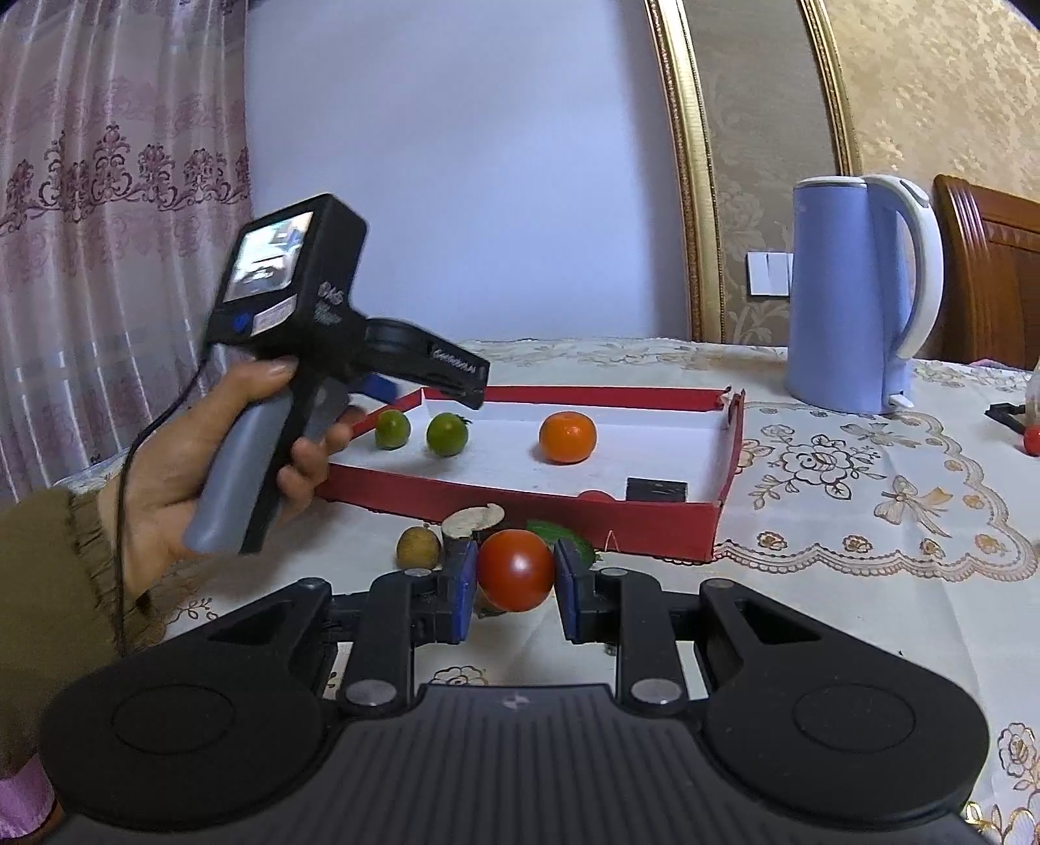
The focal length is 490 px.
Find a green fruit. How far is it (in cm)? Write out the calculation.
Pixel: (446, 435)
Opposite edges: (437, 454), (457, 415)
Size in pixels = √((457 − 437)² + (454 − 415)²) = 44 px
Actual size ≈ 3.6 cm
Distance = focal length × actual size / size in pixels = 490 × 3.6 / 44 = 40.1 cm
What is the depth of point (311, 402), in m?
0.230
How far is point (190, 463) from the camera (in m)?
0.187
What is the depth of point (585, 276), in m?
1.071
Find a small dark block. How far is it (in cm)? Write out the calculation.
Pixel: (641, 488)
Opposite edges: (626, 489), (686, 493)
Size in pixels = √((686 − 626)² + (493 − 489)²) = 60 px
Actual size ≈ 3.2 cm
Distance = focal length × actual size / size in pixels = 490 × 3.2 / 60 = 26.1 cm
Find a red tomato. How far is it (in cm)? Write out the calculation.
Pixel: (514, 561)
Opposite edges: (515, 529), (515, 611)
Size in pixels = 611 − 529 = 82 px
Actual size ≈ 2.2 cm
Distance = focal length × actual size / size in pixels = 490 × 2.2 / 82 = 13.1 cm
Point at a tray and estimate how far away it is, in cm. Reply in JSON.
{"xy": [655, 432], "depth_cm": 39.9}
